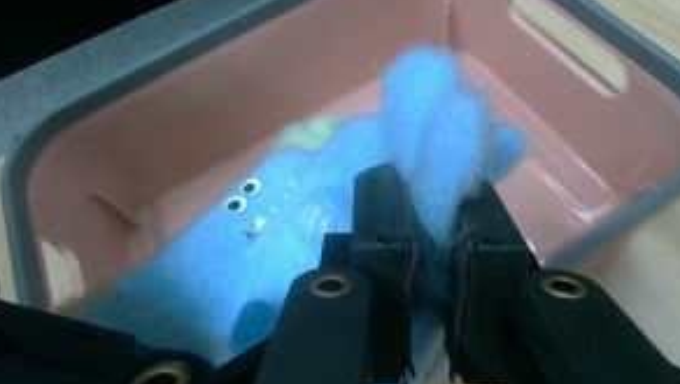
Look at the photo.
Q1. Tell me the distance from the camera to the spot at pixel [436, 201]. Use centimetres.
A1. ~9.0 cm

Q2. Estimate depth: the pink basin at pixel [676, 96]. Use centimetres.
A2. ~19.2 cm

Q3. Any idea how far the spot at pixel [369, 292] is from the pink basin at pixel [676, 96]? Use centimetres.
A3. ~18.6 cm

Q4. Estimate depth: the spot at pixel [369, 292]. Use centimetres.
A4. ~6.9 cm

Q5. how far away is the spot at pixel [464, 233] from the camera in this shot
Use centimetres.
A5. ~8.1 cm

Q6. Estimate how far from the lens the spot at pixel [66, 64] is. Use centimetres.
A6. ~138.1 cm

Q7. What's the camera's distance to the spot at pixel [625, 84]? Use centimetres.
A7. ~21.7 cm

